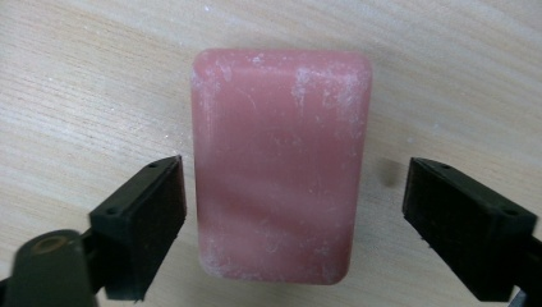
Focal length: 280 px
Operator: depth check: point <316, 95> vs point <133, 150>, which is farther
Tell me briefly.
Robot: Probably point <133, 150>.
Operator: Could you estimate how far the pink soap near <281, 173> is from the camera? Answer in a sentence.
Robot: I'd estimate 8.7 cm.
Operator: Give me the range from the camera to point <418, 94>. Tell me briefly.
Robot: Depth: 10.5 cm.
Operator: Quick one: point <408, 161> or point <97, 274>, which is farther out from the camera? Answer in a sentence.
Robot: The more distant is point <408, 161>.
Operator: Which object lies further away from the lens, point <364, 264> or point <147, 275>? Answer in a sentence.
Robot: That's point <364, 264>.
